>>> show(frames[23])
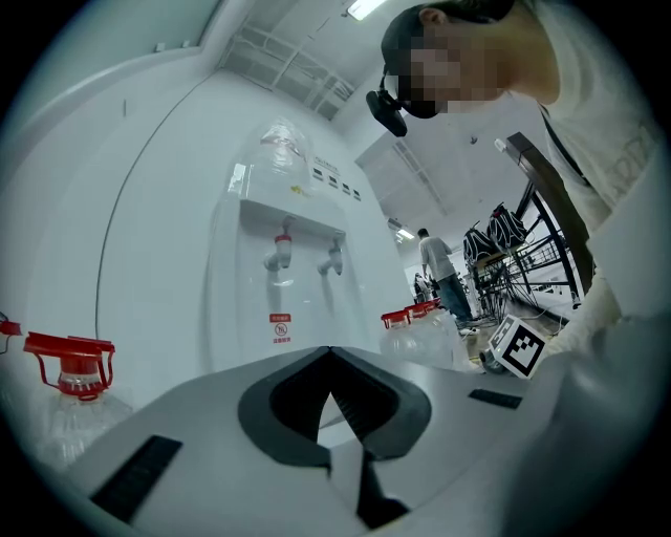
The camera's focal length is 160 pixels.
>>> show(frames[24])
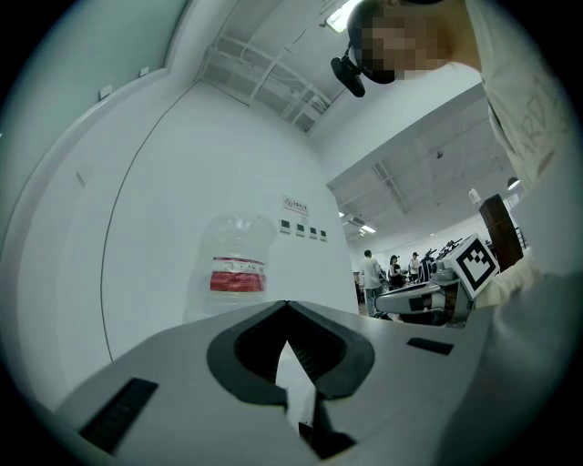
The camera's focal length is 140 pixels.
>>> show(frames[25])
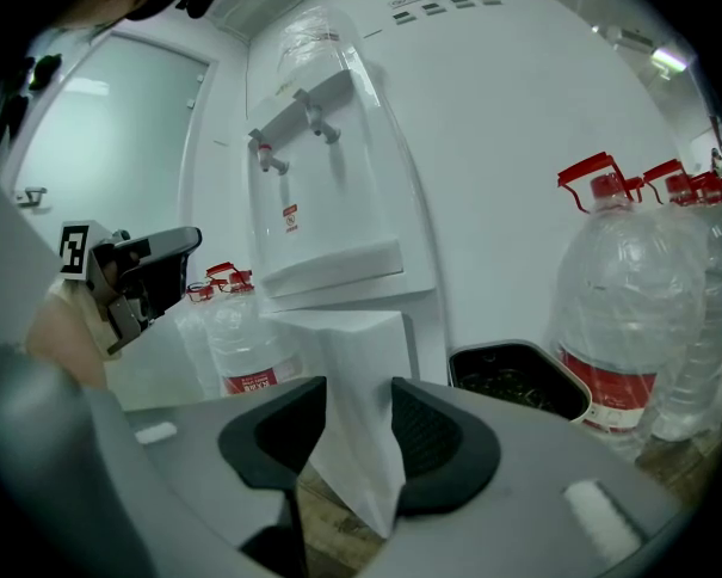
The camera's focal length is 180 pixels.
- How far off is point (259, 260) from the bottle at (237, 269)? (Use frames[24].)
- 9.0 centimetres
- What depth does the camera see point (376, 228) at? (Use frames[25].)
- 22.3 centimetres
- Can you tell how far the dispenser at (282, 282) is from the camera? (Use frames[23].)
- 25.5 centimetres
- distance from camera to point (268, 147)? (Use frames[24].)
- 116.1 centimetres
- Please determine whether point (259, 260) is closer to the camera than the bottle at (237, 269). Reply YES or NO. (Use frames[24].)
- NO
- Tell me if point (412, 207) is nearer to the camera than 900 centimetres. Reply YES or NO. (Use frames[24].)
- YES
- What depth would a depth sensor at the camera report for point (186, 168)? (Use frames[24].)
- 61.3 centimetres
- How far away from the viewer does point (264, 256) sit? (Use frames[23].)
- 24.9 centimetres
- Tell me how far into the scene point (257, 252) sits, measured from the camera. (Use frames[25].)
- 29.5 centimetres
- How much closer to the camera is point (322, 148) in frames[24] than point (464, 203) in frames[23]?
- 296.2 centimetres
